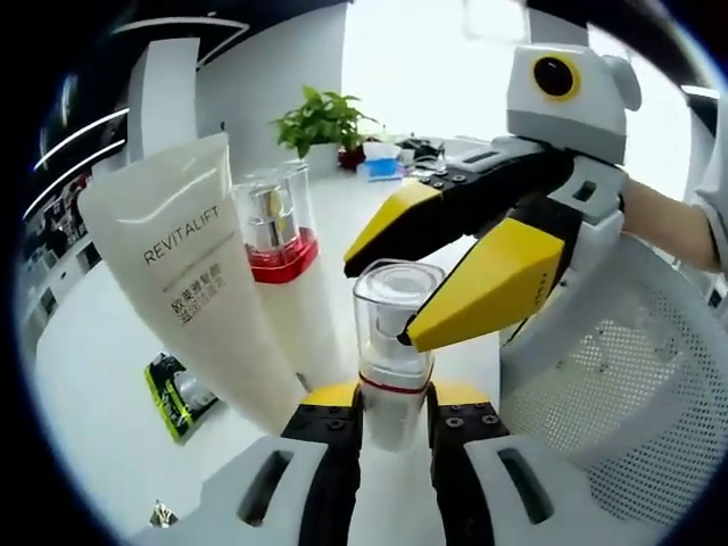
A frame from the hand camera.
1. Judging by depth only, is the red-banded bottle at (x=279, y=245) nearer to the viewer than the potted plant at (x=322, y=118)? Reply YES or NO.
YES
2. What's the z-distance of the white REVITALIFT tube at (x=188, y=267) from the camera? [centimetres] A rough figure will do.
Depth: 5 cm.
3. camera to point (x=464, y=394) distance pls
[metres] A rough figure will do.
Around 0.09 m.
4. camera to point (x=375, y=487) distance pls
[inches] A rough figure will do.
It's about 5 in away.
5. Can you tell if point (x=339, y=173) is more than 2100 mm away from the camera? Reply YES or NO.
NO
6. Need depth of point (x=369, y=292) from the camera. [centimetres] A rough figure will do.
Estimated at 8 cm.
